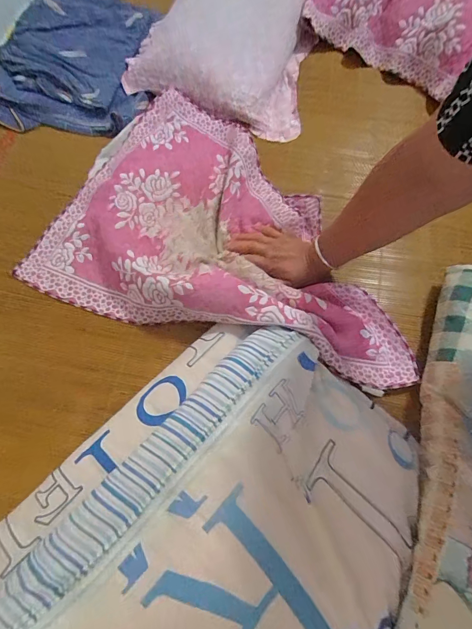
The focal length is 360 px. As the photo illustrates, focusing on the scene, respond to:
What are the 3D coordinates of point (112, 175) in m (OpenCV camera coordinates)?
(-0.213, -0.239, 0.609)

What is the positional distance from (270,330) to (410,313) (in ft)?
0.817

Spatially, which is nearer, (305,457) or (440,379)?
(305,457)

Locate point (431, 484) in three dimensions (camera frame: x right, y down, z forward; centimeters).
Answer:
(22.0, 19.3, 40.6)

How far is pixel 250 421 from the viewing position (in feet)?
1.351

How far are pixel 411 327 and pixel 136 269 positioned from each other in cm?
42.8

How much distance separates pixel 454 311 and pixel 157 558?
47.6 centimetres

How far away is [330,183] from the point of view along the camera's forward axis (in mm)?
643

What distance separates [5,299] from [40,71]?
0.458 meters

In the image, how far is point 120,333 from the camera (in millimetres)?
528

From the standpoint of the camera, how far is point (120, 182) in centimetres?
58.4

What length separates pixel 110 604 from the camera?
0.341 m

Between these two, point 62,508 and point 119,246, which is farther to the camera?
point 119,246

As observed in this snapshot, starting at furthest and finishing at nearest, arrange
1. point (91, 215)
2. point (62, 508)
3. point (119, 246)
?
point (91, 215), point (119, 246), point (62, 508)

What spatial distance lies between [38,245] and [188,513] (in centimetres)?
45.9

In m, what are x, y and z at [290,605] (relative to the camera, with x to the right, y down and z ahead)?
(0.054, 0.286, 0.352)

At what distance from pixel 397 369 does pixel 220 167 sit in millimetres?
454

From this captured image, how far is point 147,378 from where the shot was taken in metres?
0.508

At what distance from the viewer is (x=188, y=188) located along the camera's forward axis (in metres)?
0.622

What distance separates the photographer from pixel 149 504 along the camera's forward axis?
0.369 meters

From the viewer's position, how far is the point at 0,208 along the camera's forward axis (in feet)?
1.920

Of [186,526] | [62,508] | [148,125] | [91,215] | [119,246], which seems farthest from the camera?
[148,125]

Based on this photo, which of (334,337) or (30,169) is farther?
(30,169)
